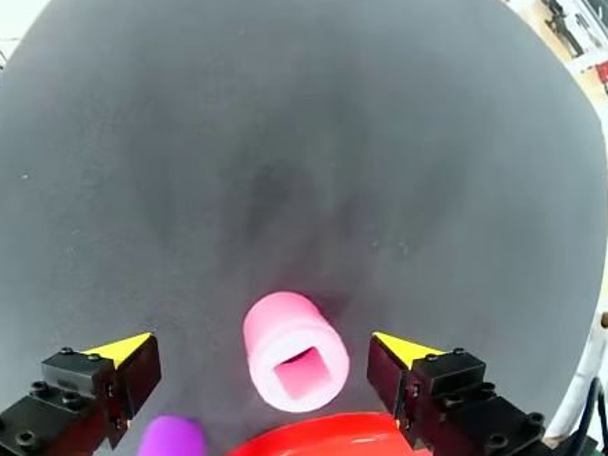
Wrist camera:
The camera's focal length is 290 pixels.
How far back is the spot at x=337, y=107 relative to the pink cylinder at x=295, y=351, as seen by the camera? Reply in plain English.
Roughly 62 mm farther from the camera.
Less than 200 mm between the lens and the spot at x=108, y=103? Yes or no?
yes
How far does the camera sit from the spot at x=139, y=376? Reply in plain English.
The depth is 76 mm.
For this image, is the camera closer to the spot at x=79, y=86 or not, when compared with the spot at x=418, y=442? Yes or no?
no
